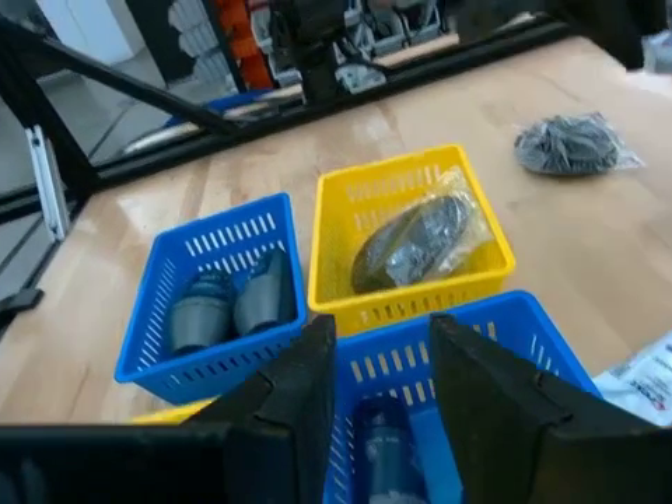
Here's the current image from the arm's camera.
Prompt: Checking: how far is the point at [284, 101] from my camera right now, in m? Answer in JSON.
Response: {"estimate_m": 0.666}

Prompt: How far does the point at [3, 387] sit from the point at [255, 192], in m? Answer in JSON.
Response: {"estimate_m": 0.288}

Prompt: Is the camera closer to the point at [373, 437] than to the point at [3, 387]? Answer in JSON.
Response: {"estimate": true}

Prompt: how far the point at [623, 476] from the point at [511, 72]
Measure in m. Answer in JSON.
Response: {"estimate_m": 0.609}

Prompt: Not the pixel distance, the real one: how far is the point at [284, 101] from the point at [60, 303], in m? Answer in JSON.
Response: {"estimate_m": 0.403}

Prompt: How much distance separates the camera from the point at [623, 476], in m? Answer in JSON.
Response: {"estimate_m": 0.044}

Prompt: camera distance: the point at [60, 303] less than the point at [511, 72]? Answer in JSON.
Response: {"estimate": true}

